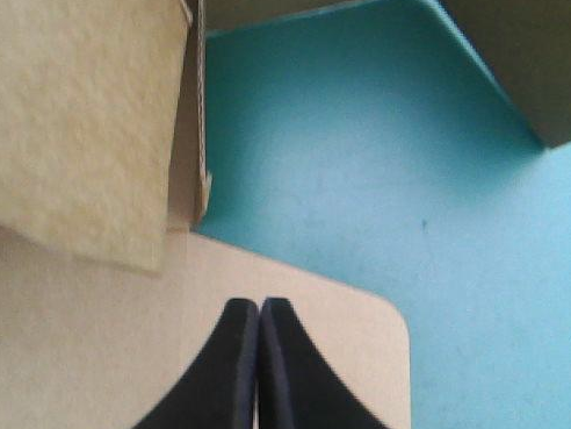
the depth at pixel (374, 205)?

approx. 26.5 cm

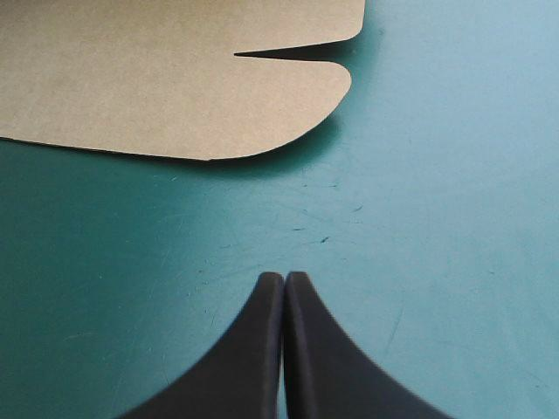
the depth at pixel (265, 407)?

approx. 6.1 cm

